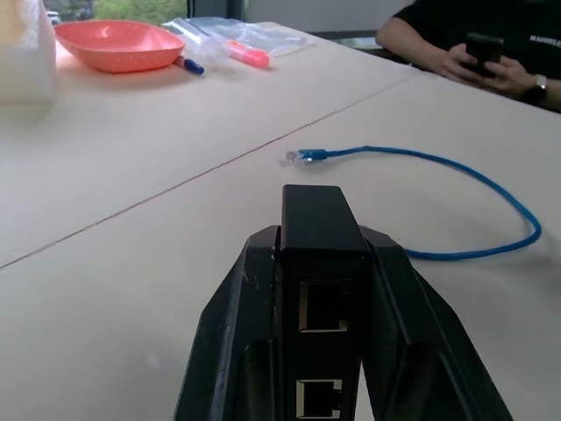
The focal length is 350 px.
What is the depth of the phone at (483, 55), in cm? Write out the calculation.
True span ≈ 6.4 cm
Opposite edges: (466, 52), (500, 58)
Apparent span = √((500 - 466)² + (58 - 52)²) = 35 px
Depth = focal length × true span / apparent span = 350 × 6.4 / 35 = 64.0 cm
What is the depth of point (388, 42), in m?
0.920
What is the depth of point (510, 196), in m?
0.293
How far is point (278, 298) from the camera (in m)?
0.063
